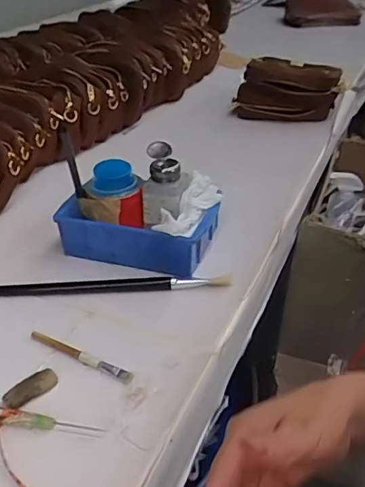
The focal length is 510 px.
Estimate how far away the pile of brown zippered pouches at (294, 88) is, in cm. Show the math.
Edges: (239, 86), (337, 96)
True span parallel to the image plane ≈ 20.9 cm
Span in the image = √((337 - 239)² + (96 - 86)²) = 99 px
Depth = focal length · true span / span in the image = 510 · 20.9 / 99 = 107.7 cm
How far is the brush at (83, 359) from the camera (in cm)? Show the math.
Edges: (31, 332), (132, 379)
True span parallel to the image plane ≈ 11.4 cm
Span in the image = √((132 - 31)² + (379 - 332)²) = 111 px
Depth = focal length · true span / span in the image = 510 · 11.4 / 111 = 52.4 cm
